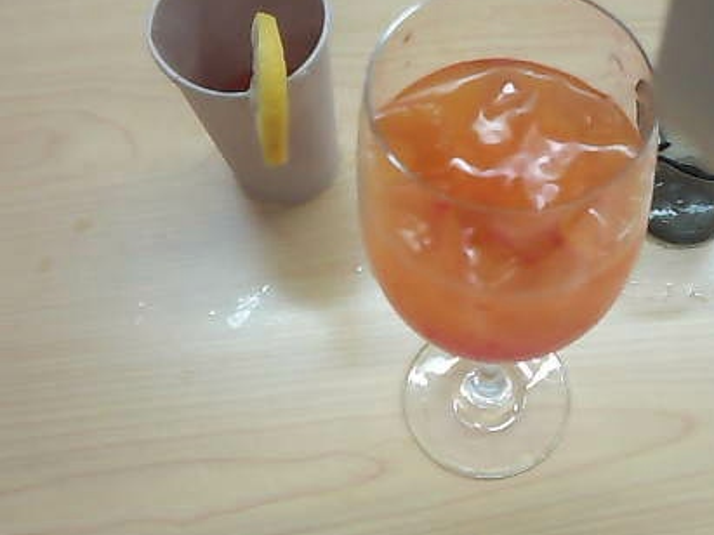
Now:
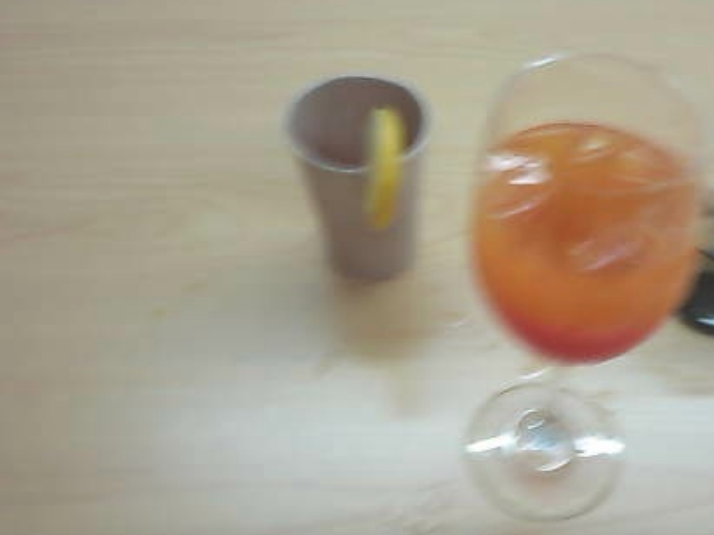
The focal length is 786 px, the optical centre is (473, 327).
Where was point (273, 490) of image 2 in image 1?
[194, 464]
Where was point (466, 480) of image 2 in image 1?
[411, 441]
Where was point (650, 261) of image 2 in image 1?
[581, 258]
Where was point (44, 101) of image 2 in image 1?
out of view
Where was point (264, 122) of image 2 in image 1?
[146, 6]
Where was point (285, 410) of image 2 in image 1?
[200, 369]
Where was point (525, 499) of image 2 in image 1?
[470, 453]
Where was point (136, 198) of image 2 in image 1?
[3, 117]
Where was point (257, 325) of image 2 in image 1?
[160, 269]
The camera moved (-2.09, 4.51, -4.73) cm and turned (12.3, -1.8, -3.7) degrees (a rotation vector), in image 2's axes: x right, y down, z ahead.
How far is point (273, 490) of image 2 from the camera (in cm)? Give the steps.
In image 1: (194, 464)
Lens distortion: small
With the camera's turn undone = (194, 464) rotated by (-12.3, 1.8, 3.7) degrees = (191, 626)
Shift in y = 626 - 490 = 136 px
Pixels from centre = 626 - 327 = 299 px
Depth = (focal length · move down - pixels from centre · move ahead) / shift = (786 · 4.51 - 299 · (-4.73)) / 136 = (3544.86 - (-1414.27)) / 136 = 4959.13 / 136 = 36.5 cm
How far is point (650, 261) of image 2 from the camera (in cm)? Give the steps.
In image 1: (581, 258)
Lens distortion: small
With the camera's turn undone = (581, 258) rotated by (-12.3, 1.8, 3.7) degrees = (606, 435)
Shift in y = 435 - 261 = 174 px
Pixels from centre = 435 - 327 = 108 px
Depth = (focal length · move down - pixels from centre · move ahead) / shift = (786 · 4.51 - 108 · (-4.73)) / 174 = (3544.86 - (-510.84)) / 174 = 4055.7 / 174 = 23.3 cm
